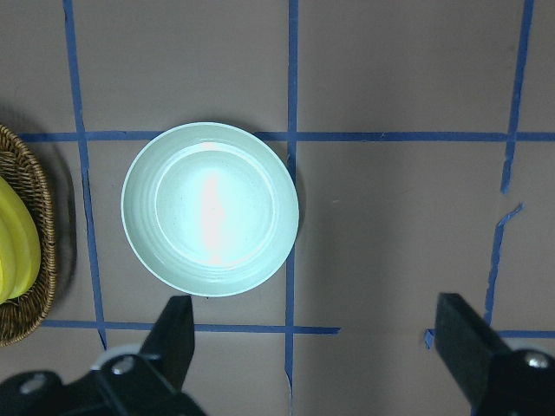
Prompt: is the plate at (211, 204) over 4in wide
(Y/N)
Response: Y.

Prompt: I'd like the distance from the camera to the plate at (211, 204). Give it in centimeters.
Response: 46.2

